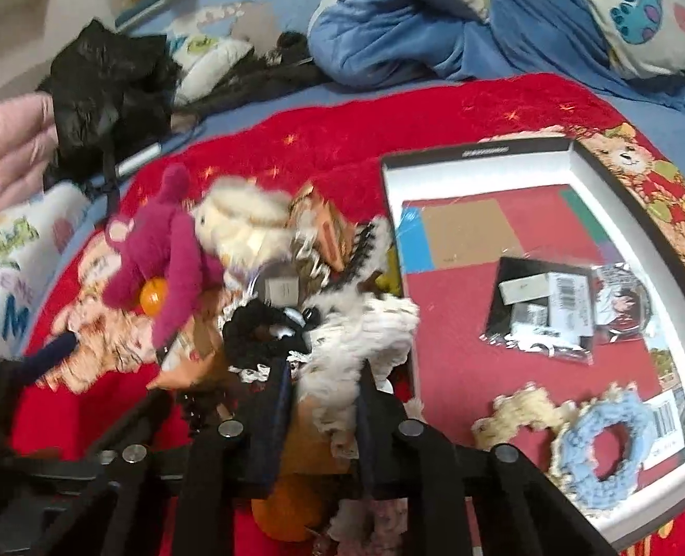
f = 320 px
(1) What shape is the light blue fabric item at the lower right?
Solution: A ring
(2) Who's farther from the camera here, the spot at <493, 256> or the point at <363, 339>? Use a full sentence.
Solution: Of the spot at <493, 256> and the point at <363, 339>, the one sitting further away is the spot at <493, 256>.
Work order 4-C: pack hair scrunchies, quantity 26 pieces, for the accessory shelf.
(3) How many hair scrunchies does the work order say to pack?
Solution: The work order says to pack 26 pieces.
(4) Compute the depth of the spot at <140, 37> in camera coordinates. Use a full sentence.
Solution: Along the camera's viewing axis, the spot at <140, 37> is 71.4 centimetres out.
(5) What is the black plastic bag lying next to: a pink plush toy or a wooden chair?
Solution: A pink plush toy
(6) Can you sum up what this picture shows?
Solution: A gripper is over a bed with a red patterned blanket, a pile of soft toys and hair accessories, and an open box holding a few small items.
